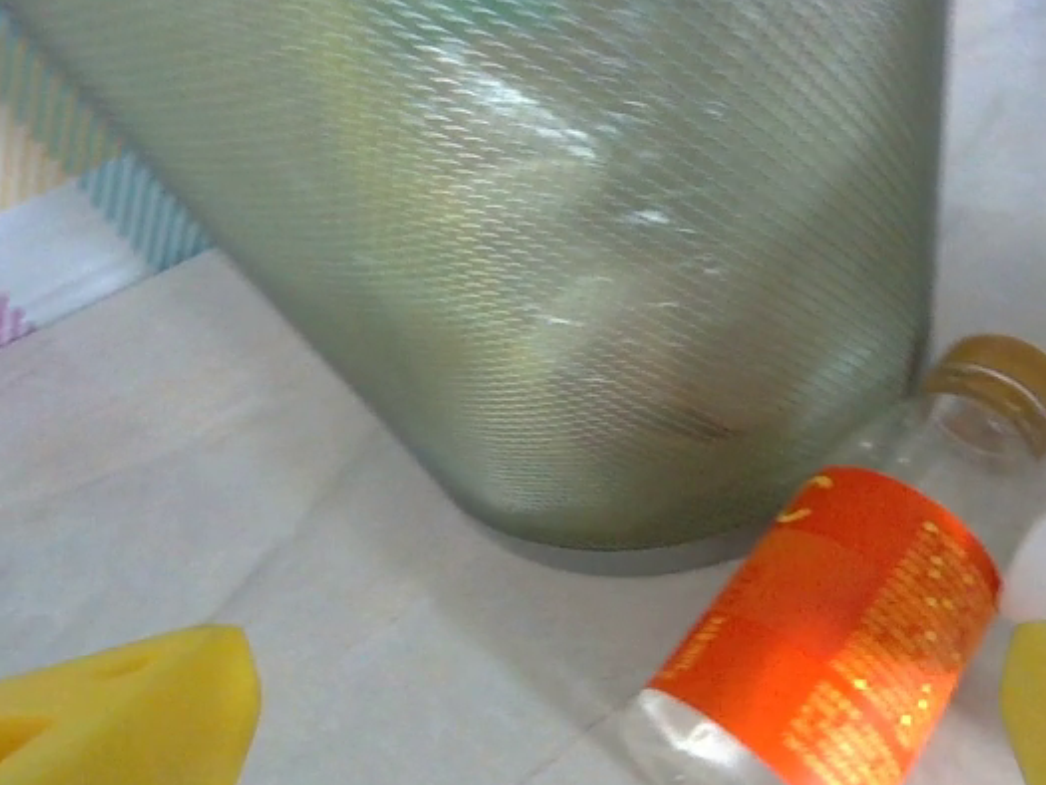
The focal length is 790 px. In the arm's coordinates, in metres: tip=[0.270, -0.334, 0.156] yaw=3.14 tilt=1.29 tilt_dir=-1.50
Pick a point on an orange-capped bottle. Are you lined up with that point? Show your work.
Orange-capped bottle: at (787, 716)
Spot straight below the gripper: below the image
Offset right in the image ~ 0.013 m
Offset up in the image ~ 0.027 m
Image right, in the arm's axes = (cos(yaw), sin(yaw)) = (cos(3.14), sin(3.14)) = (-1.000, 0.002)
Image up, in the arm's axes = (-sin(yaw), cos(yaw)) = (-0.002, -1.000)
Move = offset right * image right + offset up * image up = 0.013 * (-1.000, 0.002) + 0.027 * (-0.002, -1.000) = (-0.013, -0.027) m
New position = tip + move = (0.270, -0.334) + (-0.013, -0.027) = (0.257, -0.361) m
Distance to move = sqrt((-0.013)**2 + (-0.027)**2) = 0.030 m
Lined up (within 0.02 m)? 0.030 >= 0.02, so no
